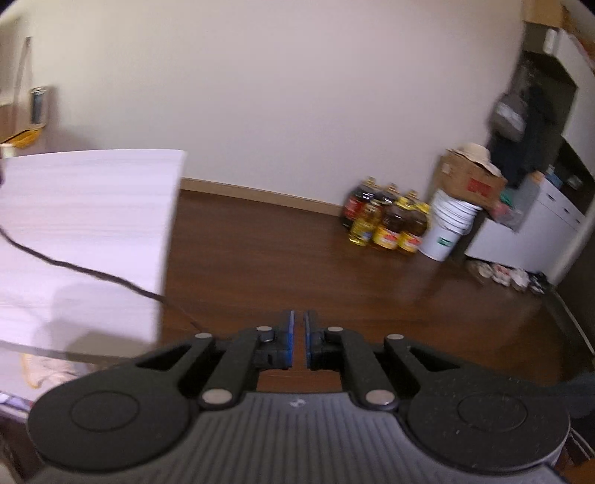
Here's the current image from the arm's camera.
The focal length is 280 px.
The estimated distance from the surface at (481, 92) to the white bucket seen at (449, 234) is 0.96 metres.
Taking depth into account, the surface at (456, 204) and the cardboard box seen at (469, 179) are 0.18 metres apart.
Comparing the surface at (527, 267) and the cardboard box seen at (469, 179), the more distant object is the surface at (527, 267).
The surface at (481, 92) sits 1.23 metres from the camera.
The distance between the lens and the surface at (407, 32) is 1.04 metres.
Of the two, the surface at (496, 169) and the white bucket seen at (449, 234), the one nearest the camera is the surface at (496, 169).
